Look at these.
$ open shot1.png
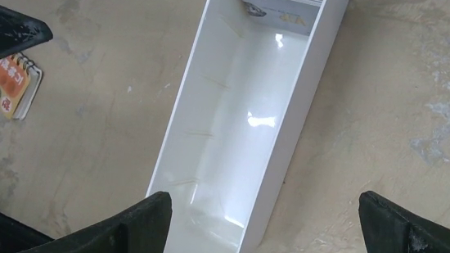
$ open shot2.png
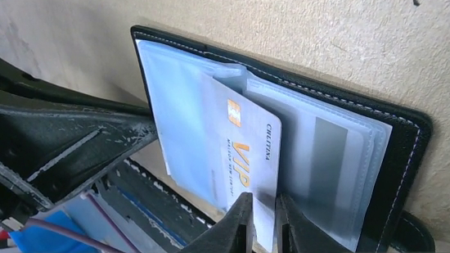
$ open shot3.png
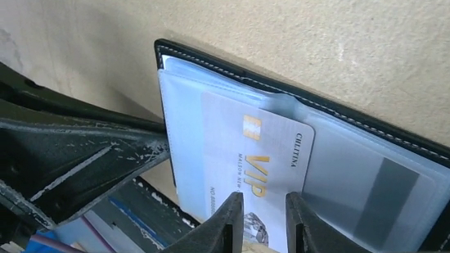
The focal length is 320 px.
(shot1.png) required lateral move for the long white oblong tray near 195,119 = left
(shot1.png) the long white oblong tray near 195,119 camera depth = 0.32 m
